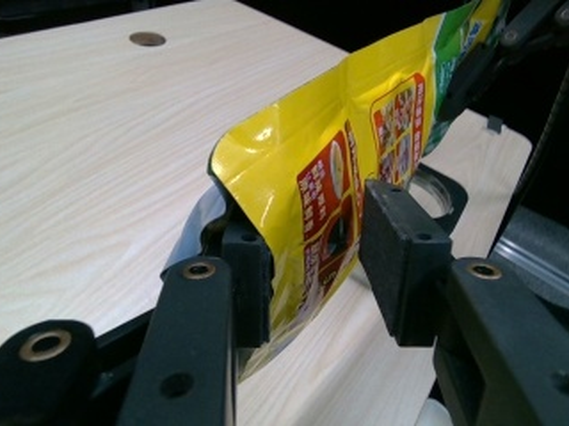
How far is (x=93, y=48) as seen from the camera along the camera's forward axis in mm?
501

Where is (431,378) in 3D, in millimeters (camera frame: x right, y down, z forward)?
(103, 116, 266)

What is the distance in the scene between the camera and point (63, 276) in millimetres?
272

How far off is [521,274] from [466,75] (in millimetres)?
1300

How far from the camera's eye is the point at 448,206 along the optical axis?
277mm

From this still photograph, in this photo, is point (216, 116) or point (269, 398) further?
point (216, 116)

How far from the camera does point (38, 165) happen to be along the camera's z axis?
340mm

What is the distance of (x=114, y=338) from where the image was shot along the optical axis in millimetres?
69

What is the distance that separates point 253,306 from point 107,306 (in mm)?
213

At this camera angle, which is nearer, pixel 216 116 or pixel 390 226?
pixel 390 226

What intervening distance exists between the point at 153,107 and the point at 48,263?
0.22 meters

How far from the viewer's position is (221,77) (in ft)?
1.68

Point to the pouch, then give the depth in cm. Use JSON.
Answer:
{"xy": [344, 167], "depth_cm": 11.4}

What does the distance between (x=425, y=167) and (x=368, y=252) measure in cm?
21.9

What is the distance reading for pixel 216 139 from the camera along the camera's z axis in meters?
0.41

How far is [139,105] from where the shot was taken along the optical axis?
1.416 ft

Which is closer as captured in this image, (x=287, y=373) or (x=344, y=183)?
(x=344, y=183)

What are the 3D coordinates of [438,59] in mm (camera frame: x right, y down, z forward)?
(68, -68, 167)
